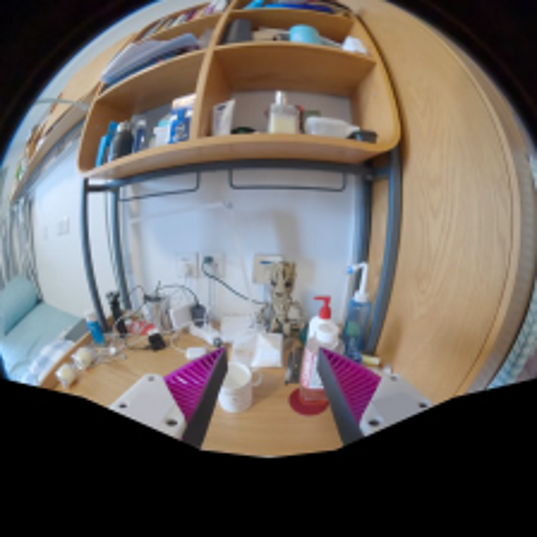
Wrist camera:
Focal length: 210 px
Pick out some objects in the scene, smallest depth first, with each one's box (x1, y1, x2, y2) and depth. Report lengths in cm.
1. clear plastic bottle: [300, 324, 343, 403], 30.4 cm
2. clear plastic bottle: [268, 91, 297, 134], 30.4 cm
3. white mug: [218, 362, 261, 412], 32.3 cm
4. red round coaster: [288, 388, 328, 415], 35.4 cm
5. blue small bottle: [132, 120, 146, 153], 35.7 cm
6. white bottle with red pump: [307, 295, 338, 338], 44.2 cm
7. blue small bottle: [343, 264, 372, 362], 49.0 cm
8. robot figurine: [268, 261, 302, 336], 49.2 cm
9. white power adapter: [187, 348, 206, 360], 49.8 cm
10. white power adapter: [168, 304, 192, 331], 58.7 cm
11. wall socket: [252, 254, 283, 285], 61.3 cm
12. wall socket: [199, 252, 225, 278], 65.2 cm
13. wall socket: [175, 252, 199, 278], 65.4 cm

